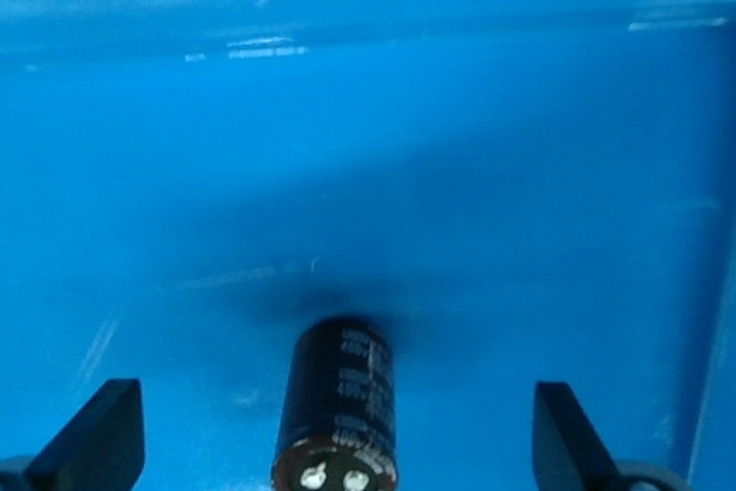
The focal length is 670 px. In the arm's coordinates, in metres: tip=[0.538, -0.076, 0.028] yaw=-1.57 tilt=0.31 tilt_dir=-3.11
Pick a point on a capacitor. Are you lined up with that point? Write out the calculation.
Capacitor: at (338, 418)
Where the gripper would land: (337, 418)
Error right in the image ≈ 0.001 m
Error up in the image ≈ 0.009 m
Image right, in the arm's axes = (cos(yaw), sin(yaw)) = (cos(-1.57), sin(-1.57)) = (0.001, -1.000)
Image up, in the arm's axes = (-sin(yaw), cos(yaw)) = (1.000, 0.001)
Move = error right * image right + error up * image up = 0.001 * (0.001, -1.000) + 0.009 * (1.000, 0.001) = (0.009, -0.001) m
Target = tip + move = (0.538, -0.076) + (0.009, -0.001) = (0.547, -0.077) m
Distance to move = sqrt(0.009^2 + (-0.001)^2) = 0.009 m
Lined up (within 0.02 m)? 0.009 < 0.02, so yes
